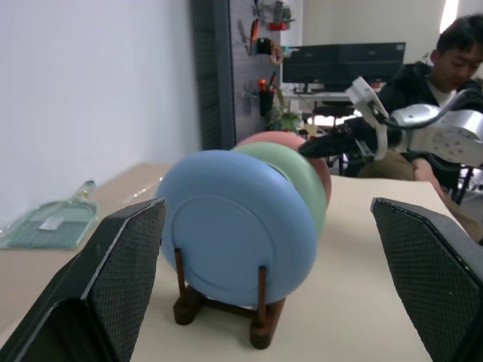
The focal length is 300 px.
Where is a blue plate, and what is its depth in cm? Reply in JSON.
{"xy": [237, 218], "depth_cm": 27.6}
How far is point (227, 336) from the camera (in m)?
0.328
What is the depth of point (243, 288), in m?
0.304
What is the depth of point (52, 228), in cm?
56.1
